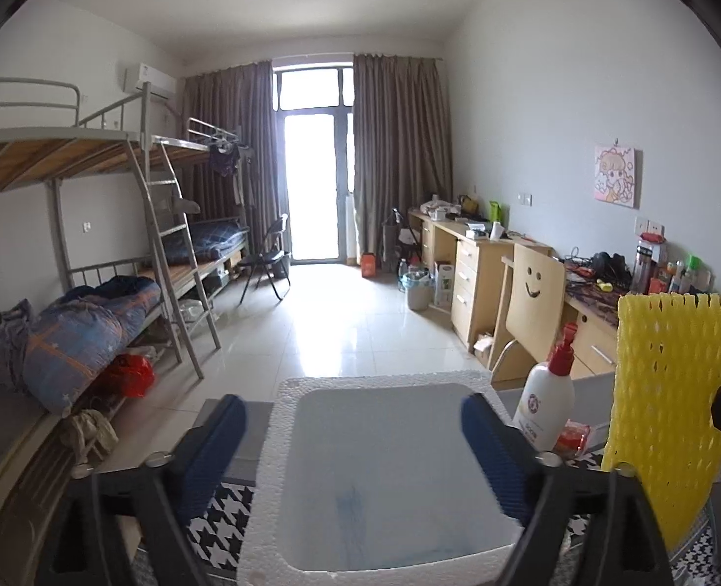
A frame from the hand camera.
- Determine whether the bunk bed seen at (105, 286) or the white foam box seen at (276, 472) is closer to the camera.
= white foam box
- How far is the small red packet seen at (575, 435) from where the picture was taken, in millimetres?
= 309
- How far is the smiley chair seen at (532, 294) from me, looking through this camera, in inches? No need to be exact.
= 43
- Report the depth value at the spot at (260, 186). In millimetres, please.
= 3338
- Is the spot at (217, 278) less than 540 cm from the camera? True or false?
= True
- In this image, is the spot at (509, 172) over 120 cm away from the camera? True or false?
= True
